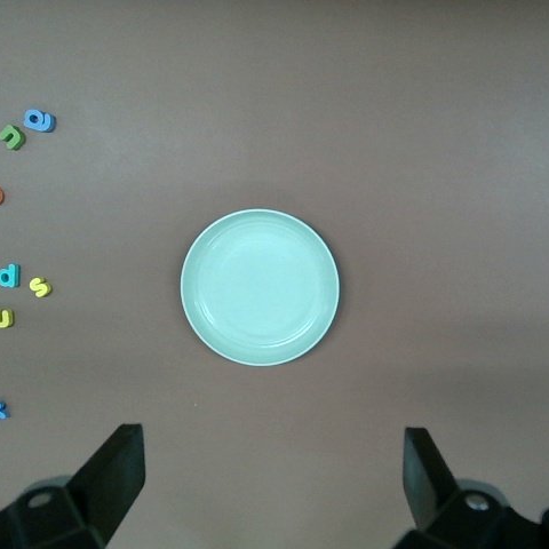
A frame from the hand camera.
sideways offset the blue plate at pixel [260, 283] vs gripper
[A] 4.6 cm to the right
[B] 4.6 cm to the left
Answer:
[B]
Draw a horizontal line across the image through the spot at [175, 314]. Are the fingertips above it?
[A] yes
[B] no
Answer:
[B]
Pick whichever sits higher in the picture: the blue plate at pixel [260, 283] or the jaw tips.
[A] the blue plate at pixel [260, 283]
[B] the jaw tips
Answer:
[A]
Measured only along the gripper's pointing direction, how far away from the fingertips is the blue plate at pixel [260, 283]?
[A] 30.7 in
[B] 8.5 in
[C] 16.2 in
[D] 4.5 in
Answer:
[C]
